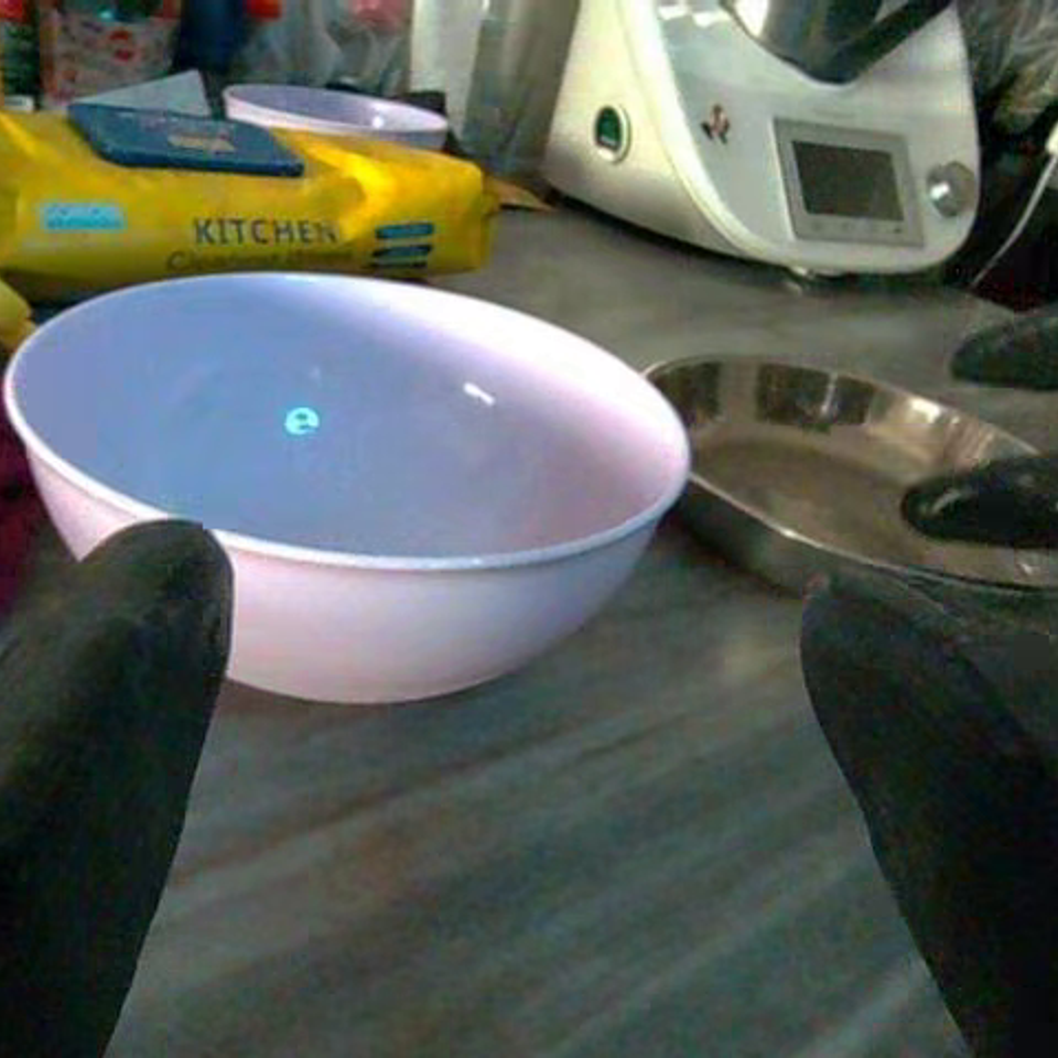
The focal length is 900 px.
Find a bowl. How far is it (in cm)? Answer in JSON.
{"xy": [428, 474], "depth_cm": 25.0}
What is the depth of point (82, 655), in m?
0.069
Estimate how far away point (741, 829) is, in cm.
18.4
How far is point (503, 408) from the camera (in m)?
0.251
